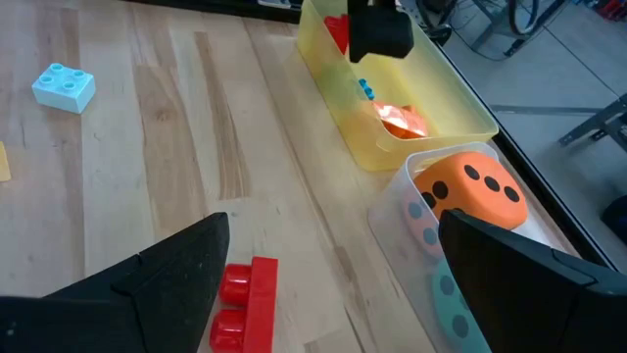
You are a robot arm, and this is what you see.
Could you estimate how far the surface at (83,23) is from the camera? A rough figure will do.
1 ft
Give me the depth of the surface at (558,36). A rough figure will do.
12 ft
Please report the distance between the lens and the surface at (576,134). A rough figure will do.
8 ft
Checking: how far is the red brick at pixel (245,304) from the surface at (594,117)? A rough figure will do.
10 ft
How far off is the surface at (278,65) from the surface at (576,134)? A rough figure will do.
9 ft
